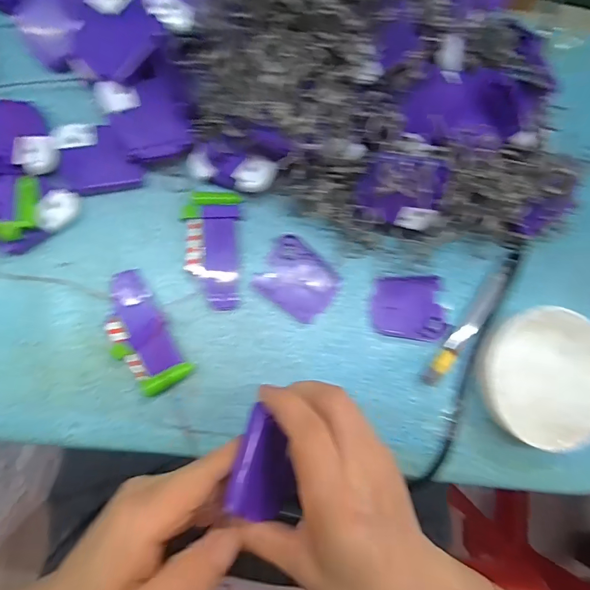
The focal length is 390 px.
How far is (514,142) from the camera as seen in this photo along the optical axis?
26.6 centimetres

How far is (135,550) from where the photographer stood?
17.9 centimetres

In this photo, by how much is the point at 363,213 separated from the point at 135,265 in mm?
175

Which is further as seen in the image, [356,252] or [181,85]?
[356,252]

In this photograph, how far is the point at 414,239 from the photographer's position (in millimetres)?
309

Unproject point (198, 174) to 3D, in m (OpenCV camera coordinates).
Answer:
(-0.074, -0.093, 0.300)

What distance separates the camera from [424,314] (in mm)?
316

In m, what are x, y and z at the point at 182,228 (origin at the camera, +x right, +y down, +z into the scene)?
(-0.086, -0.051, 0.298)

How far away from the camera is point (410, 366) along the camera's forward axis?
1.021 feet

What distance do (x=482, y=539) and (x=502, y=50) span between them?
98.8 cm

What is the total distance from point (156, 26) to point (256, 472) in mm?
291

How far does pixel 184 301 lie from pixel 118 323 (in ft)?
0.161

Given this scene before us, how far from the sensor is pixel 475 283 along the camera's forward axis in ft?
1.068

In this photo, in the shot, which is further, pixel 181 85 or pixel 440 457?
pixel 440 457

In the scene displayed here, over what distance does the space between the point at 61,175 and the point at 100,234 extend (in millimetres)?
49

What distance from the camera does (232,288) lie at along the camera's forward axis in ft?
0.990

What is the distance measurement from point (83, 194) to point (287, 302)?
6.85 inches

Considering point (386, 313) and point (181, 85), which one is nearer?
point (181, 85)

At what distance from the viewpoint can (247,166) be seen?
0.938ft

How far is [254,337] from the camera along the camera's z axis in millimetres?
301

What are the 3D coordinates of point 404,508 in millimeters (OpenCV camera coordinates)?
(61, 119, 217)
